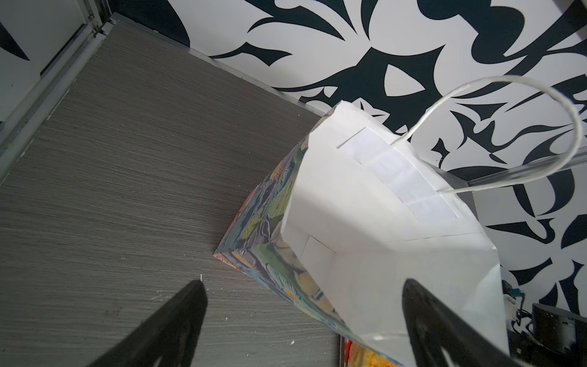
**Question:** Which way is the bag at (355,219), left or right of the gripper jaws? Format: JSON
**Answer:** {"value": "right"}

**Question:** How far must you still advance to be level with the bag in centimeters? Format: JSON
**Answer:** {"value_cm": 17.5}

